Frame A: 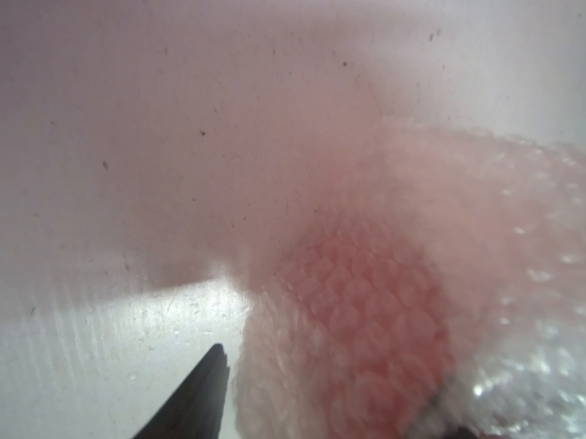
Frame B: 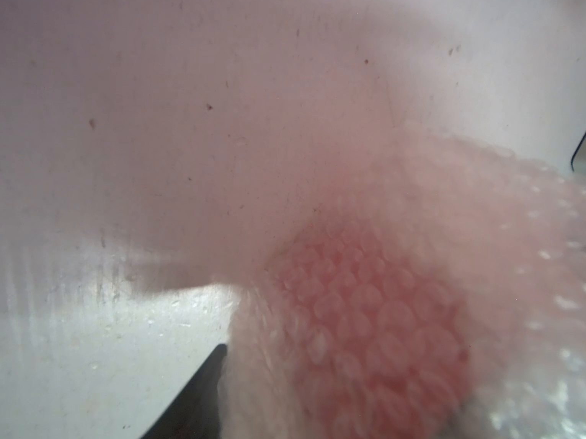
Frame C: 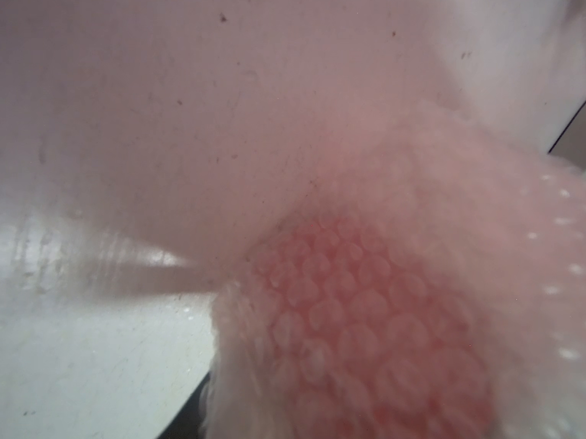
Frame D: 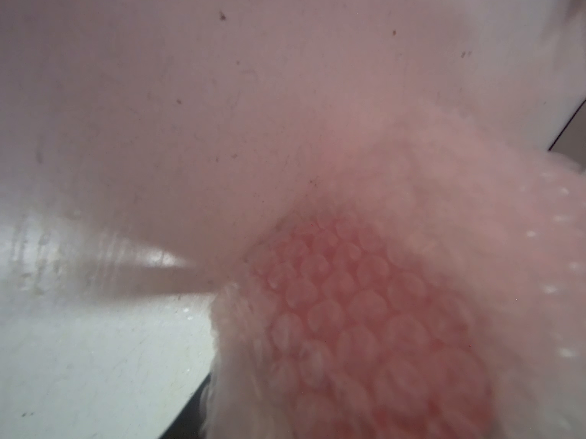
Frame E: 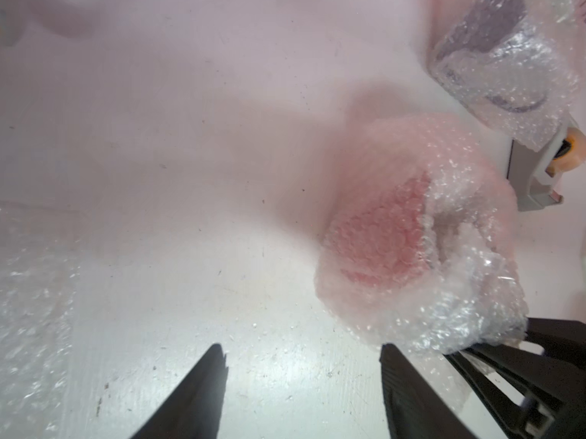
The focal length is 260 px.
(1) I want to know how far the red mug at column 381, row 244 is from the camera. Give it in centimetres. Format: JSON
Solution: {"answer_cm": 15.4}
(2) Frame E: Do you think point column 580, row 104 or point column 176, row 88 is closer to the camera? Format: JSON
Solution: {"answer": "point column 176, row 88"}
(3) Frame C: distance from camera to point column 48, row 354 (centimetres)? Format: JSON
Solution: {"answer_cm": 8.7}
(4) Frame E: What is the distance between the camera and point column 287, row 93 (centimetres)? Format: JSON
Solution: {"answer_cm": 20.5}
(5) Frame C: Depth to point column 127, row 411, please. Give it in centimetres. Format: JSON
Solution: {"answer_cm": 11.2}
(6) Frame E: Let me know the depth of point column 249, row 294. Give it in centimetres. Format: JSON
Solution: {"answer_cm": 19.3}
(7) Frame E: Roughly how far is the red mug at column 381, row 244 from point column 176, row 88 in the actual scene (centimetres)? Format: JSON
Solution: {"answer_cm": 16.5}
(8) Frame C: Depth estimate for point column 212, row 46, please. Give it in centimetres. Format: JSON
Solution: {"answer_cm": 7.1}
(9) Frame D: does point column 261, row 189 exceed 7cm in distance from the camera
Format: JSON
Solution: {"answer": true}
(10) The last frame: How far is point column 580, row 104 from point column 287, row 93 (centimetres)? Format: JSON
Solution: {"answer_cm": 56.8}
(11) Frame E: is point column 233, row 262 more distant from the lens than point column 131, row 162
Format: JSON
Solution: {"answer": true}
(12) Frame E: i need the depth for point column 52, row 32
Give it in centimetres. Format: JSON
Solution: {"answer_cm": 14.8}
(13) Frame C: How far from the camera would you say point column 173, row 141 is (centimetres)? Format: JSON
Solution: {"answer_cm": 7.7}
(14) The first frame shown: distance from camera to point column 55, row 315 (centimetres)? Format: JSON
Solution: {"answer_cm": 10.0}
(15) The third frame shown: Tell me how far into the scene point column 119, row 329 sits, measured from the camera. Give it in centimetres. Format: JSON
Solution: {"answer_cm": 9.5}
